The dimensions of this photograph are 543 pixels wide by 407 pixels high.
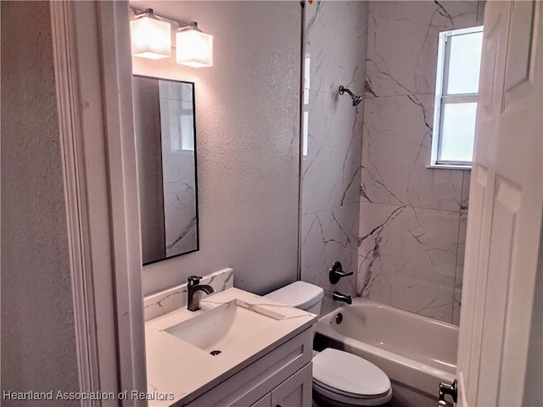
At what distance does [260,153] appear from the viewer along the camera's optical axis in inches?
79.4

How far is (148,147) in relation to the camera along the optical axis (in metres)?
1.54

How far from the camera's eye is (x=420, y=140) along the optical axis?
2.70 meters

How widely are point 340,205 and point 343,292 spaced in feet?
2.24

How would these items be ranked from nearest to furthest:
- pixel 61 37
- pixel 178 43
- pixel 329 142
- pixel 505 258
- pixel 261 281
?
pixel 505 258 < pixel 61 37 < pixel 178 43 < pixel 261 281 < pixel 329 142

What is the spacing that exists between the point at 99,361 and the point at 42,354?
0.63ft

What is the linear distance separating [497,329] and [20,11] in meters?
0.96

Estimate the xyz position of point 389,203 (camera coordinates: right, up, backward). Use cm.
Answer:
(87, 0, -287)

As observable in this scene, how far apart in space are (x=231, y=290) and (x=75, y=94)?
138 centimetres

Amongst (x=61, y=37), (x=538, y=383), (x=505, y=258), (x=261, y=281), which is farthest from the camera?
(x=261, y=281)

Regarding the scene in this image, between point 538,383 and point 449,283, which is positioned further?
point 449,283

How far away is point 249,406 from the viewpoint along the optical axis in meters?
1.37

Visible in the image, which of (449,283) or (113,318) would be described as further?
(449,283)

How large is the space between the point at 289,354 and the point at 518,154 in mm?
1281

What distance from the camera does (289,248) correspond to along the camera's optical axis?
2346mm

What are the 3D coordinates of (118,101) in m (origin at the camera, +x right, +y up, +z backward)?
(-0.28, 0.19, -0.71)

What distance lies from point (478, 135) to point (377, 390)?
151 centimetres

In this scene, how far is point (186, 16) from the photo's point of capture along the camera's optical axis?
62.8 inches

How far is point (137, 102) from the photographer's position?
58.2 inches

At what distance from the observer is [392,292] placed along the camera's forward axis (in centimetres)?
297

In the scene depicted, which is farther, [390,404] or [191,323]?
[390,404]

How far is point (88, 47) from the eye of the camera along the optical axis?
0.66 meters

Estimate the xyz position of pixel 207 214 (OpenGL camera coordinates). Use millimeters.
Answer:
(-294, -53, -1800)
